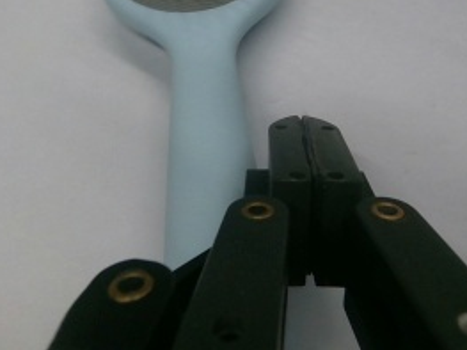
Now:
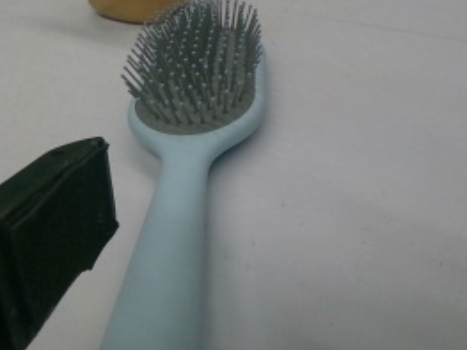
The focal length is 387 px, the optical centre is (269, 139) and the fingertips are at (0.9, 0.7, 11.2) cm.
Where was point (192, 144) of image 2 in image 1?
[205, 25]
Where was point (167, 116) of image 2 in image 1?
out of view
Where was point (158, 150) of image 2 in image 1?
[159, 35]
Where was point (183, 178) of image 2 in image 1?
[206, 74]
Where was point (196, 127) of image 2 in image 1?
out of view
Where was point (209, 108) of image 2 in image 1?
out of view
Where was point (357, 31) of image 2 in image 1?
out of view
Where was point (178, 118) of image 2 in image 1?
out of view
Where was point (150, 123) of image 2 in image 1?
out of view
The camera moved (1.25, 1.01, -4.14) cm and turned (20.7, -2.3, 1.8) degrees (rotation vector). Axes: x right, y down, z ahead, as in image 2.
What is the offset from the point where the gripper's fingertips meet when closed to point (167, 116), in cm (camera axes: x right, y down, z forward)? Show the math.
Match in image 1: out of view, so can't triangulate
Estimated depth ≈ 18.0 cm
Right of the camera = (x - centre x) * depth / focal length = (167 - 269) * 18.0 / 387 = -4.7 cm
Down from the camera = (y - centre y) * depth / focal length = (116 - 139) * 18.0 / 387 = -1.1 cm
From the fingertips = (right, down, depth) - fingertips = (-4.7, -1.1, 18.0) - (0.9, 0.7, 11.2) = (-5.6, -1.8, 6.8) cm
If I closed now, would that point be between the fingertips? no
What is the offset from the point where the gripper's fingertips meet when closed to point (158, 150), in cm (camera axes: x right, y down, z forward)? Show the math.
Match in image 1: (159, 35)
Lens distortion: small
Corrected for the turn = (159, 35) rotated by (-20.7, 2.3, -1.8) degrees = (178, 181)
Shift in y = 181 - 150 = 31 px
Pixels from centre = 181 - 139 = 42 px
Depth = (focal length * move down - pixels from centre * move ahead) / shift = (387 * 1.01 - 42 * (-4.14)) / 31 = (390.87 - (-173.88)) / 31 = 564.75 / 31 = 18.2 cm
Right of the camera = (x - centre x) * depth / focal length = (158 - 269) * 18.2 / 387 = -5.2 cm
Down from the camera = (y - centre y) * depth / focal length = (150 - 139) * 18.2 / 387 = 0.5 cm
From the fingertips = (right, down, depth) - fingertips = (-5.2, 0.5, 18.2) - (0.9, 0.7, 11.2) = (-6.1, -0.2, 7.0) cm
If I closed now, would that point be between the fingertips? no
